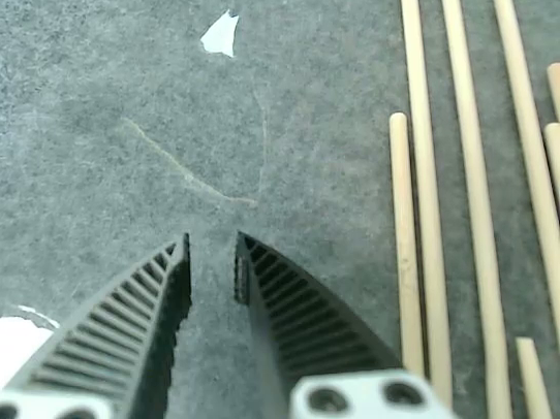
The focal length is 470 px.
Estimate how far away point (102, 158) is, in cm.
16.6
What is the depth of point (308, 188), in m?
0.161
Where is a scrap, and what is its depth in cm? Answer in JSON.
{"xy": [222, 33], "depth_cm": 17.9}
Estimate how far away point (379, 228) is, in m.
0.156
